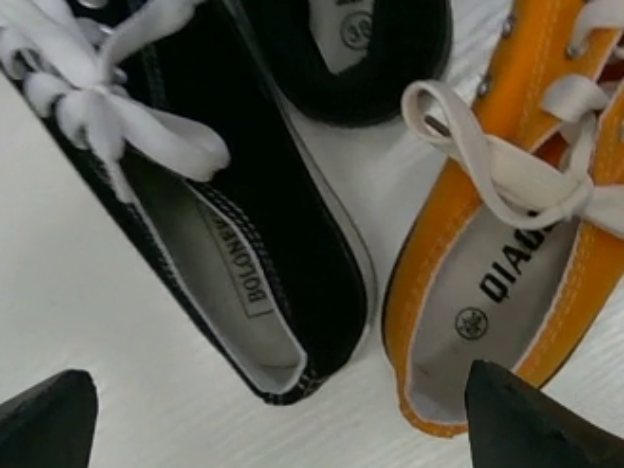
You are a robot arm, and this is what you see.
hey which is further back, point (256, 264) or point (40, 323)
Point (40, 323)

Point (323, 332) — depth?
0.231 m

How far away from the viewer does point (615, 44) sit?
0.194 m

Which one is less deep in the scene, point (344, 343) or point (31, 429)?
Point (31, 429)

Depth reading at point (378, 35)?
0.208 m

